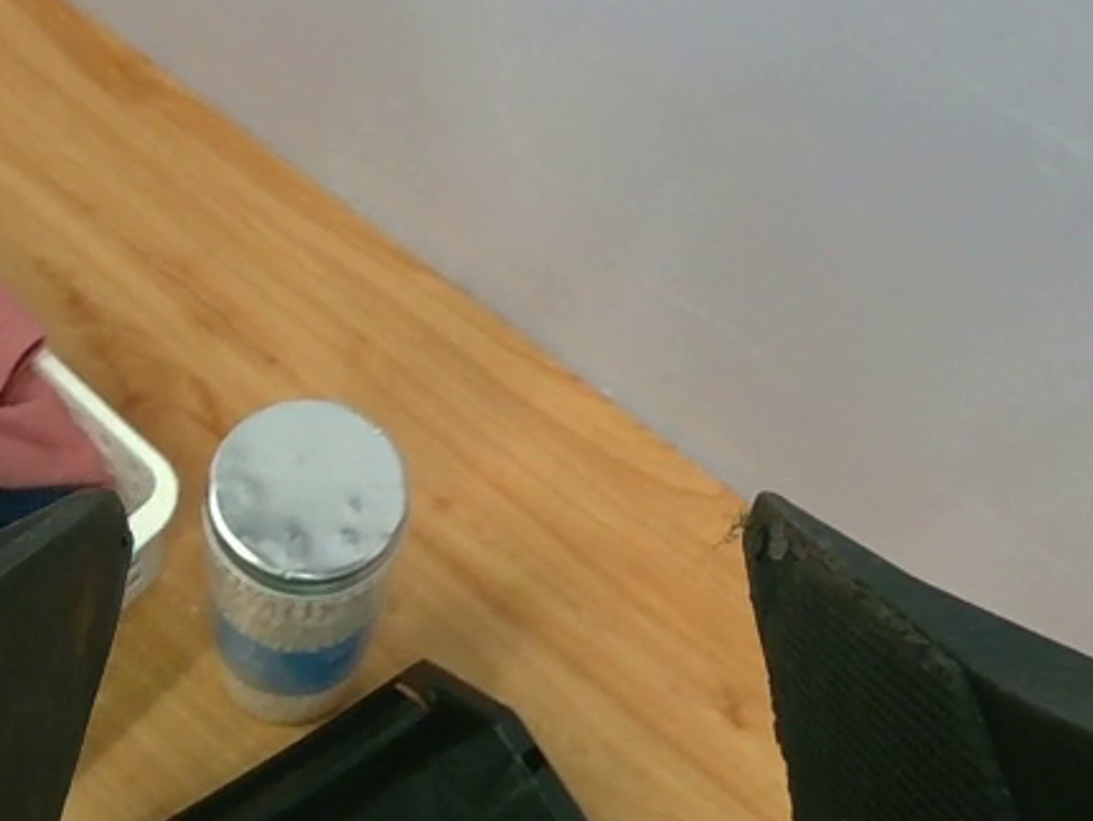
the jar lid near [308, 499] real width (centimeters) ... 5
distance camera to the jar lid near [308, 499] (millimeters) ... 308
